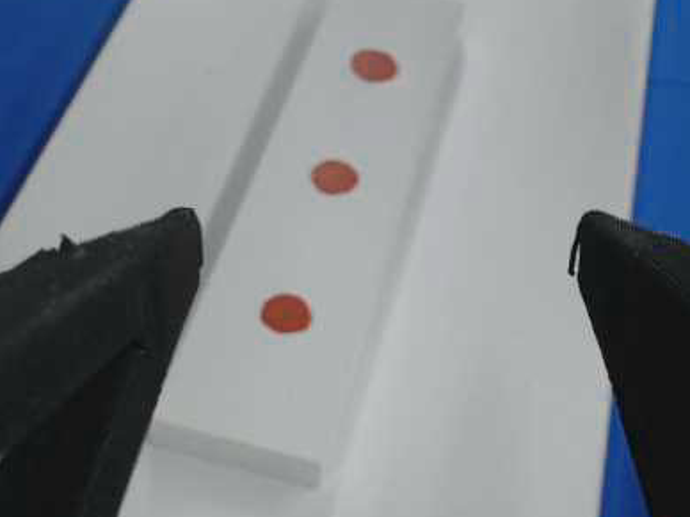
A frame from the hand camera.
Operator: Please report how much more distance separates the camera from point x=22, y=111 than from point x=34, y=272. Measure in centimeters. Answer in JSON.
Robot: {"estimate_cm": 32.1}
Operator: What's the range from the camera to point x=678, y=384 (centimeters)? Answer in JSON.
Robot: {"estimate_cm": 12.3}
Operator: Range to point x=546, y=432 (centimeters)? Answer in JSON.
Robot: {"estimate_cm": 37.7}
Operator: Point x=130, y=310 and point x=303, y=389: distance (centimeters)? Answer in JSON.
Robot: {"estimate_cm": 22.7}
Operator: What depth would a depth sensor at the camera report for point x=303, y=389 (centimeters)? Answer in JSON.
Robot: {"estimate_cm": 36.1}
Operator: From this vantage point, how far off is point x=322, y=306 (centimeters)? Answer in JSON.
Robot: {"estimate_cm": 38.1}
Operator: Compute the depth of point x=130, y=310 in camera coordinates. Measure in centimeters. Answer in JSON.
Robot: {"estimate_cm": 13.7}
